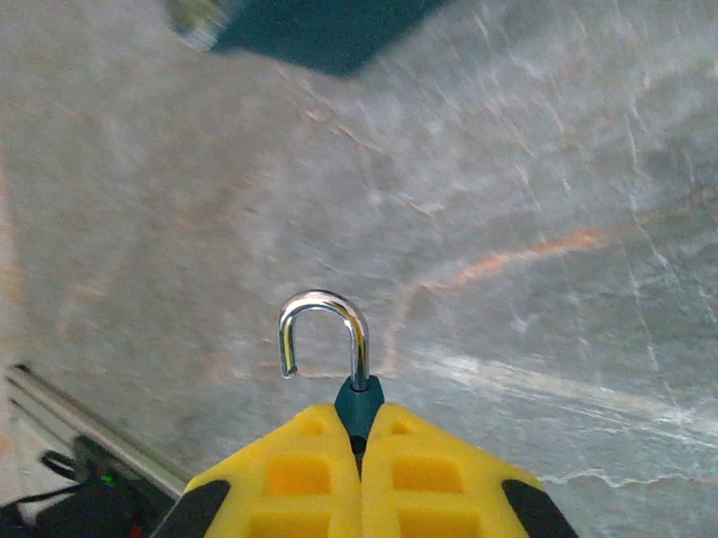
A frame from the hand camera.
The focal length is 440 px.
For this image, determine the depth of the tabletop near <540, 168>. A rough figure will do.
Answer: Estimated at 15cm.
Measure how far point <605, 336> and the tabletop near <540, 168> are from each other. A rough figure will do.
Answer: Estimated: 6cm.
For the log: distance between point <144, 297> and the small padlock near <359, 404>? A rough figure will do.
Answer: Best guess: 29cm.
